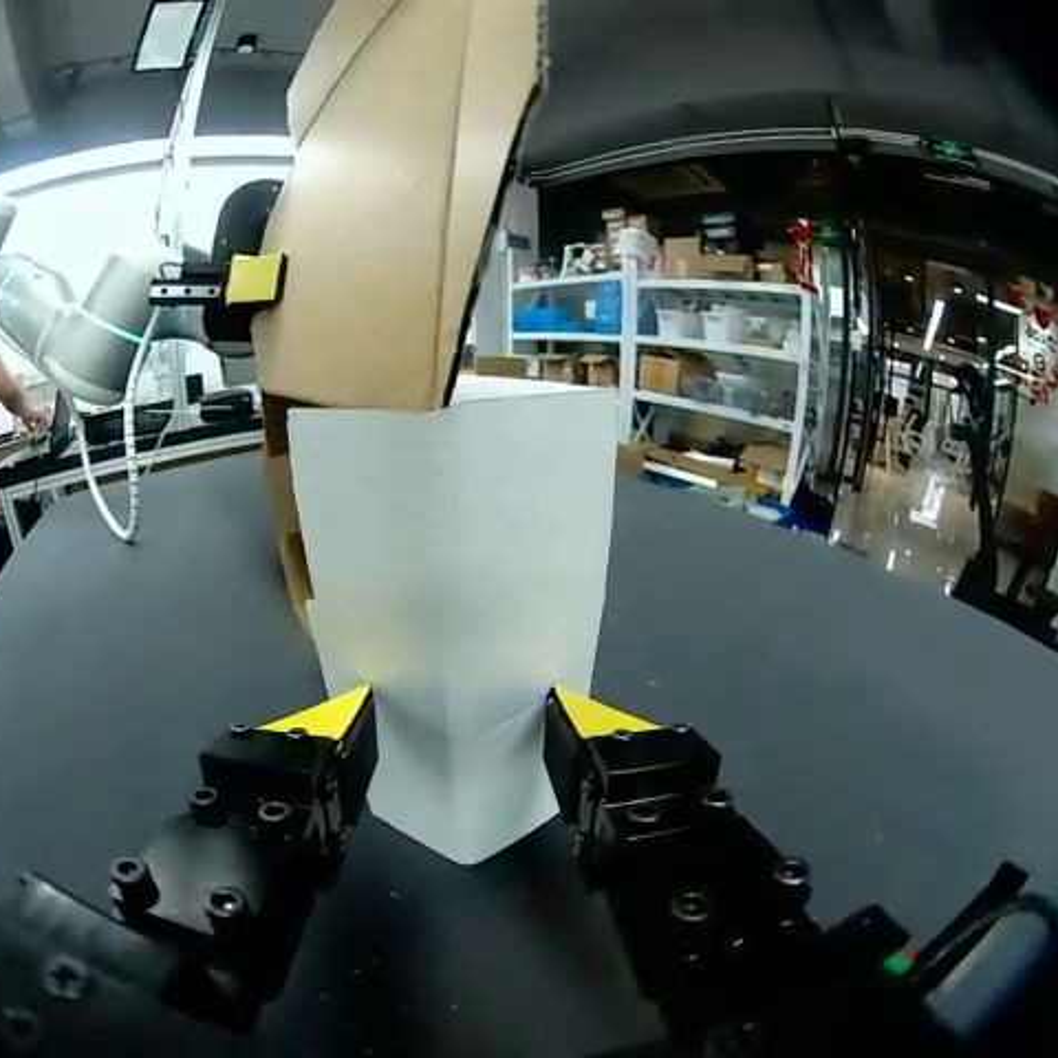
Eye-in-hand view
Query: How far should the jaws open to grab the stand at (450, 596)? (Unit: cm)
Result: 7 centimeters
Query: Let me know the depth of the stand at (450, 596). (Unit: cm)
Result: 8 centimeters
